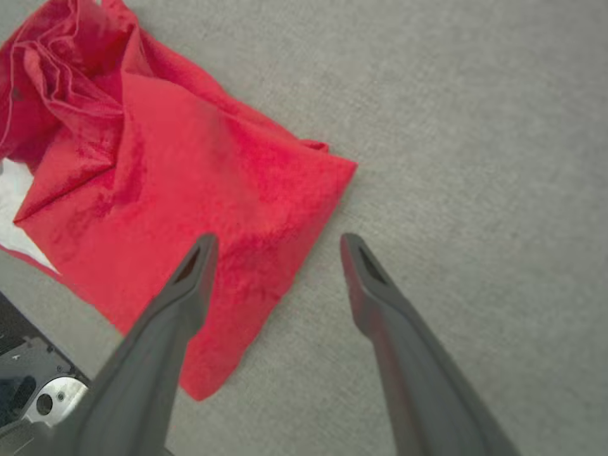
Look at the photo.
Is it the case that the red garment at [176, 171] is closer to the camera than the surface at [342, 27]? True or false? True
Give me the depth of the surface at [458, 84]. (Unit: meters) 0.19
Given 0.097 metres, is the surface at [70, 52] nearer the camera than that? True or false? False
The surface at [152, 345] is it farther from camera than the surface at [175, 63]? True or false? False
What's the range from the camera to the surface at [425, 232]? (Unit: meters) 0.17
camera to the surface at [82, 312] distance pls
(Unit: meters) 0.19
